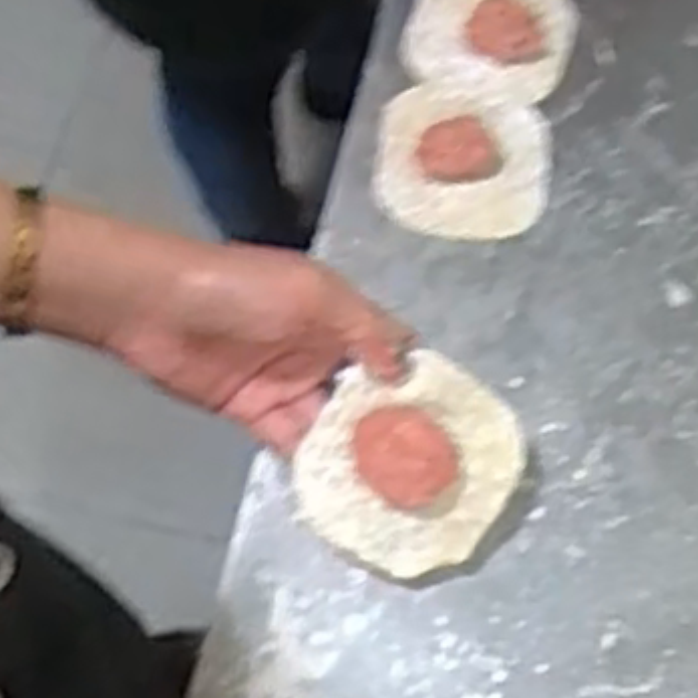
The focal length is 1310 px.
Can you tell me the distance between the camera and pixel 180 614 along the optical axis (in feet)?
4.28

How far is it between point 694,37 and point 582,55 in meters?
0.06

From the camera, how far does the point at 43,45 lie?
2108mm

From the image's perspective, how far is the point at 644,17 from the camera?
65.3 centimetres

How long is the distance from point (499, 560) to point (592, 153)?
7.87 inches

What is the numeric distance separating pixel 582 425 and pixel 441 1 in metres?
0.23

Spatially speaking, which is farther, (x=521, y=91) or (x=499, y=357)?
(x=521, y=91)

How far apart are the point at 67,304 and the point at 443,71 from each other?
23.8 cm

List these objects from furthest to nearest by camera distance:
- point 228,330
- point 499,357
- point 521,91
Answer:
point 521,91 > point 499,357 > point 228,330

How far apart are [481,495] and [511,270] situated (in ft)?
0.39

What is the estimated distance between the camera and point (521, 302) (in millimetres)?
581

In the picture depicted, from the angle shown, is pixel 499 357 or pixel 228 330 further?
pixel 499 357

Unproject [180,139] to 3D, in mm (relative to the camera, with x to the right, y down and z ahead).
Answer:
(-159, -198, 1232)

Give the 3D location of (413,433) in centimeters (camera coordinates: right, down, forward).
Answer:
(2.5, 3.1, 50.7)

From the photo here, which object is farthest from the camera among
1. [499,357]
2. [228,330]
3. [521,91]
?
[521,91]

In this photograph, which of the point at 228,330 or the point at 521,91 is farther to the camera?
the point at 521,91

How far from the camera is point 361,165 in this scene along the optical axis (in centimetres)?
60.7

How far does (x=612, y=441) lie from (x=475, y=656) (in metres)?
0.11

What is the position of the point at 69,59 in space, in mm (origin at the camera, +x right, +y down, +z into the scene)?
(-451, -469, 2109)

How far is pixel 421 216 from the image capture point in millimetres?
603

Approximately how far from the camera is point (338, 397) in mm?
526

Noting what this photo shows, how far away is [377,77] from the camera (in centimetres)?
63.8

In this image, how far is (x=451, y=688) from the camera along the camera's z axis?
1.700 feet
